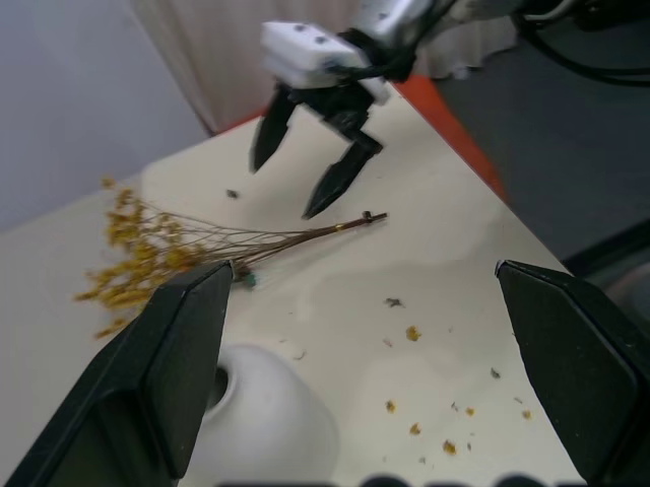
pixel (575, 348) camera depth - 3in
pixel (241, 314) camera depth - 15in
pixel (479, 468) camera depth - 10in
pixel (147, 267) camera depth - 14in
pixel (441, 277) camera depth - 14in
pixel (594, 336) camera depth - 3in
